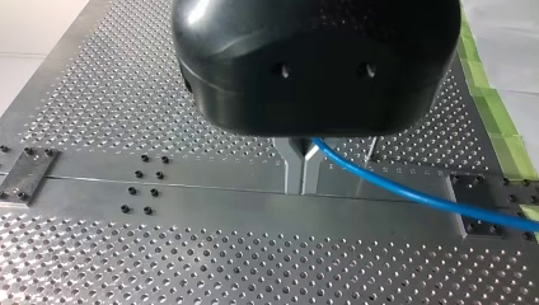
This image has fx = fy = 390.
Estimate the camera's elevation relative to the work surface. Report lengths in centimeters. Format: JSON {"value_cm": 43.6}
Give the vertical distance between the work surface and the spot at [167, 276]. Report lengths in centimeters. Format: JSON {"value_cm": 0.0}
